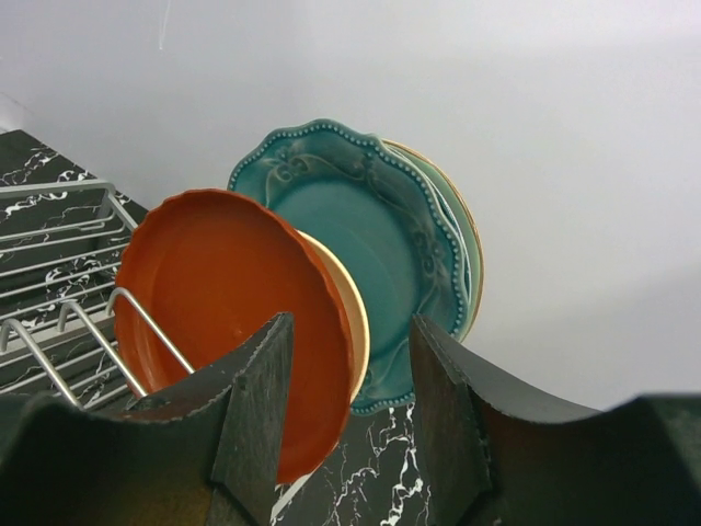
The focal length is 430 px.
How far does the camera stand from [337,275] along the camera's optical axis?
274 millimetres

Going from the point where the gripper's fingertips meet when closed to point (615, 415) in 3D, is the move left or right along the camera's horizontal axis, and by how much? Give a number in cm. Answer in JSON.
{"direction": "right", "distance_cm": 2.5}

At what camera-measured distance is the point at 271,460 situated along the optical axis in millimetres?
111

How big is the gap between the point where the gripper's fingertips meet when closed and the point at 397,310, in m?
0.144

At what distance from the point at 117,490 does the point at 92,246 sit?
0.600 m

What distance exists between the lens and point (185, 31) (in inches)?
19.97

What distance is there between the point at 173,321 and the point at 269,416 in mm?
193

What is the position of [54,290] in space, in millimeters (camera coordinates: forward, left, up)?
(484, 343, -26)

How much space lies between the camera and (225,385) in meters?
0.085

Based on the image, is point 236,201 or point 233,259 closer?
point 236,201

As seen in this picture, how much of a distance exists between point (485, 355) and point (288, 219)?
1.548 ft

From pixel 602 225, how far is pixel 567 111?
153 mm

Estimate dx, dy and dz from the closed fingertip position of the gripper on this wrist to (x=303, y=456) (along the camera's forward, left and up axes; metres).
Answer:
(0.085, 0.026, -0.084)

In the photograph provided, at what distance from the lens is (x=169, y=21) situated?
1.657 feet

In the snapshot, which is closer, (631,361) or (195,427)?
(195,427)

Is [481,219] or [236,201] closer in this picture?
[236,201]

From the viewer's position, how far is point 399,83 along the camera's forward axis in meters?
0.492

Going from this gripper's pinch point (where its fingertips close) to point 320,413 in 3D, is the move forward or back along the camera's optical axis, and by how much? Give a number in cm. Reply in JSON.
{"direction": "forward", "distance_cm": 8.3}

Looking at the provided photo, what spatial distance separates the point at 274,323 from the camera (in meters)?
0.133

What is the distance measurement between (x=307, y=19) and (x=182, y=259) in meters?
0.348

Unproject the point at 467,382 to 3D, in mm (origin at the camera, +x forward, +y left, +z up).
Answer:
(85, -22, -23)

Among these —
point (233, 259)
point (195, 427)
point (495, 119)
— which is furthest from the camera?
point (495, 119)

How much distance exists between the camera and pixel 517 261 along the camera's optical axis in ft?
1.906

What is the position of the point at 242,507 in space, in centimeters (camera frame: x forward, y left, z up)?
(8.3, 2.2, -4.7)

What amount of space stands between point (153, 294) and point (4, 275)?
1.024 feet

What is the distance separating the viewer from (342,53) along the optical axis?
0.487 m

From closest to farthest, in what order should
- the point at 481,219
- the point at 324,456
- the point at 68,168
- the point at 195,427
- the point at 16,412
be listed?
the point at 16,412
the point at 195,427
the point at 324,456
the point at 481,219
the point at 68,168
